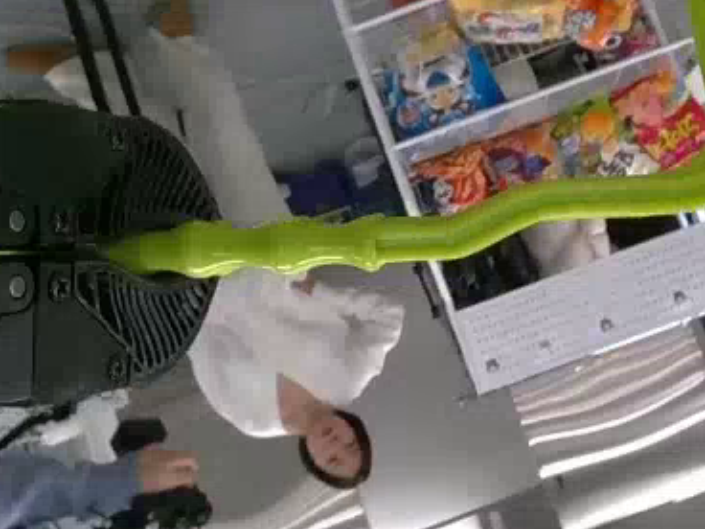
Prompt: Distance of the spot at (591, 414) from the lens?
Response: I'd say 366.0 cm.

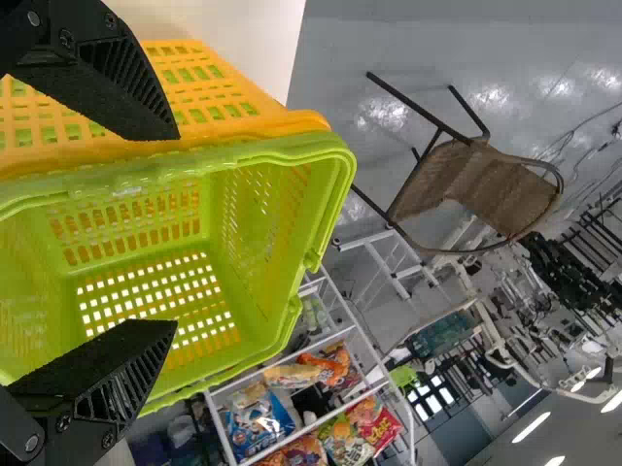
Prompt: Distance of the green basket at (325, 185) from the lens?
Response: I'd say 27.7 cm.

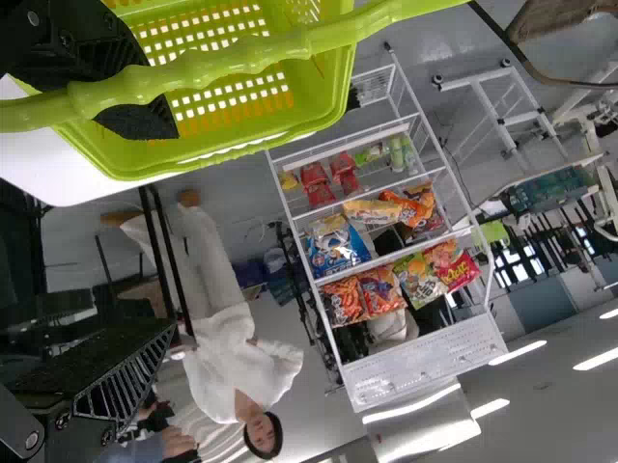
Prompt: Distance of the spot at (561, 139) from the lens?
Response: I'd say 386.1 cm.

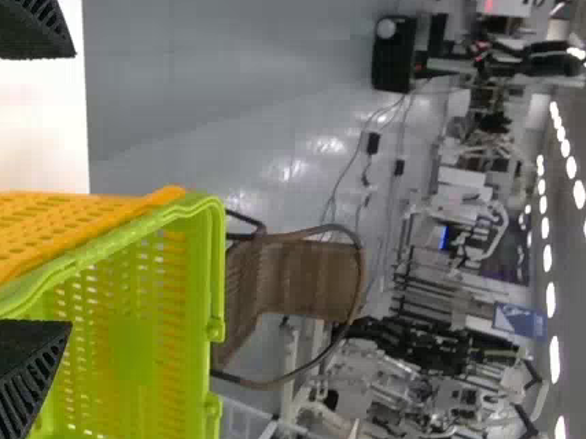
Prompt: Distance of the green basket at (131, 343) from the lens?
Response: I'd say 50.9 cm.

